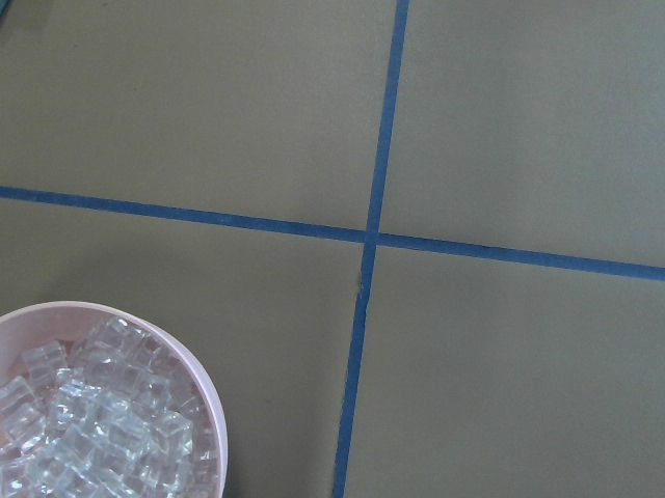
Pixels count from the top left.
What distance is the point at (52, 127) from the camera at? Report lengths in millimeters. Answer: 419
Camera-to-point at (580, 70) range? Report lengths in millimeters. Answer: 393
how far between the point at (580, 70) and the point at (216, 348)
Report lengths in millimeters. Answer: 373
